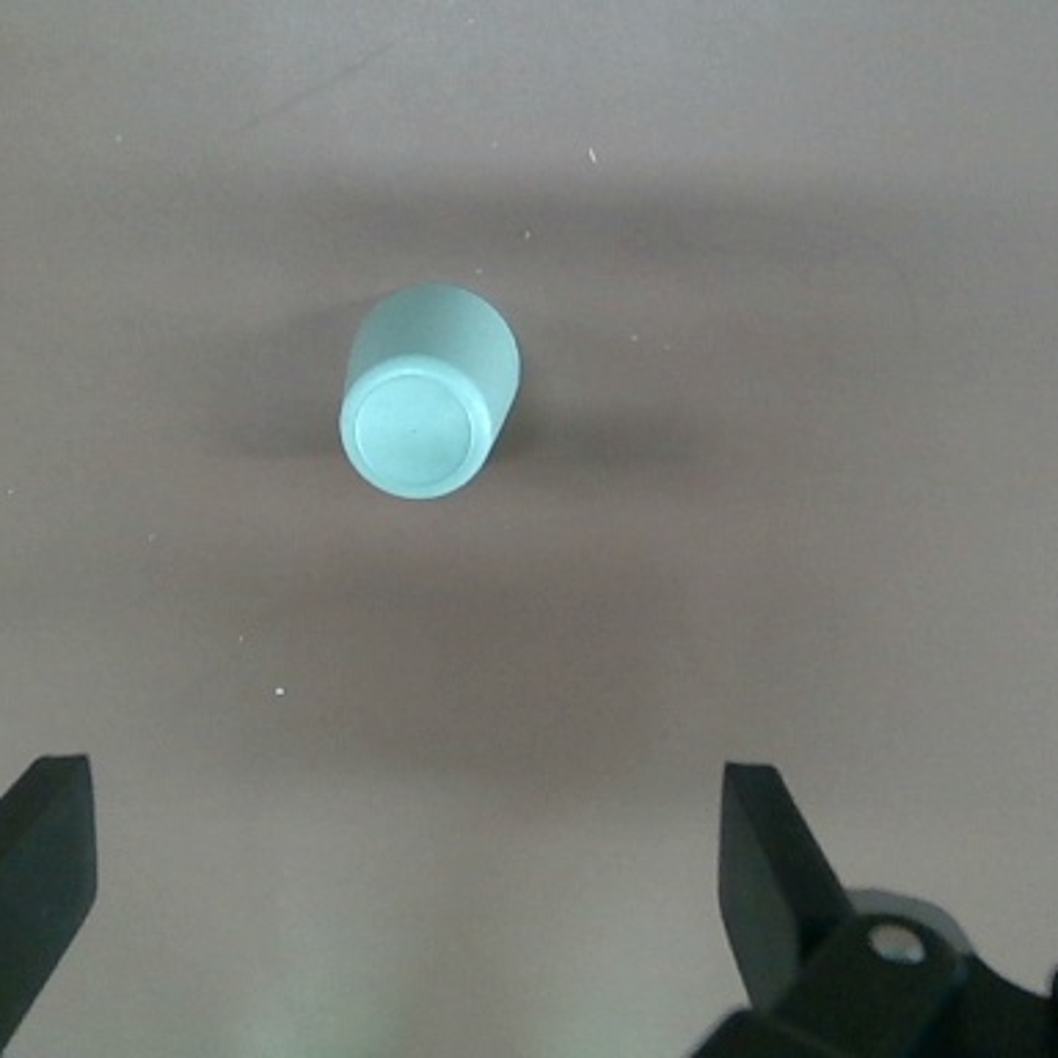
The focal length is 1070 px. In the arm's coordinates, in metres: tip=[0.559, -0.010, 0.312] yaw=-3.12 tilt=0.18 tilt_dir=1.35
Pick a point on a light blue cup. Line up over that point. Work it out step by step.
Light blue cup: at (436, 354)
Where the gripper would land: (482, 368)
Error right in the picture ≈ -0.017 m
Error up in the picture ≈ 0.007 m
Picture right, in the arm's axes = (cos(yaw), sin(yaw)) = (cos(-3.12), sin(-3.12)) = (-1.000, -0.022)
Picture up, in the arm's axes = (-sin(yaw), cos(yaw)) = (0.022, -1.000)
Move = error right × picture right + error up × picture up = -0.017 × (-1.000, -0.022) + 0.007 × (0.022, -1.000) = (0.017, -0.007) m
Target = tip + move = (0.559, -0.010) + (0.017, -0.007) = (0.576, -0.017) m
Distance to move = √(0.017² + (-0.007)²) = 0.018 m
Lined up to begin with (within 0.02 m)? 0.018 < 0.02, so yes
